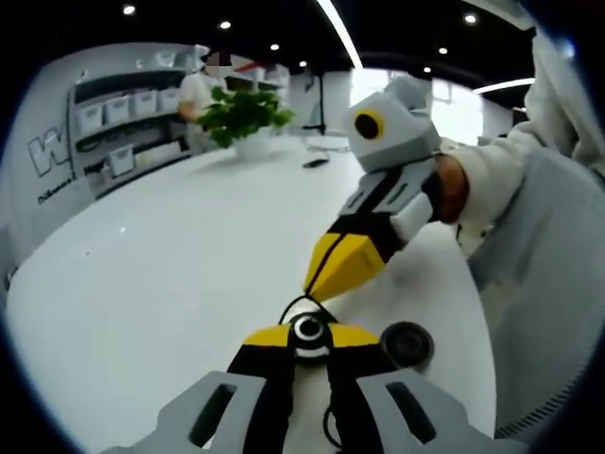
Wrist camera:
<question>Which of the spot at pixel (260,346) or the person seen at (200,90) is the shorter distance from the camera?</question>
<answer>the spot at pixel (260,346)</answer>
<question>depth of the potted plant seen at (244,113)
(Unit: millimetres)</question>
<answer>572 mm</answer>
<question>As seen in the photo, which lies farther from the camera: the spot at pixel (401,331) or the spot at pixel (246,144)?</question>
<answer>the spot at pixel (246,144)</answer>
<question>Pick the nearer of the wheel seen at (311,327) and the spot at pixel (155,131).</question>
<answer>the wheel seen at (311,327)</answer>
<question>Say the depth of the spot at pixel (413,186). (Unit: millimetres)</question>
<answer>118 mm</answer>
<question>Which is closest to the camera between the spot at pixel (222,346) and the spot at pixel (295,176)?</question>
<answer>the spot at pixel (222,346)</answer>
<question>dist the person seen at (200,90) to the potted plant seen at (244,113) (millimetres)?</question>
<answer>981 mm</answer>
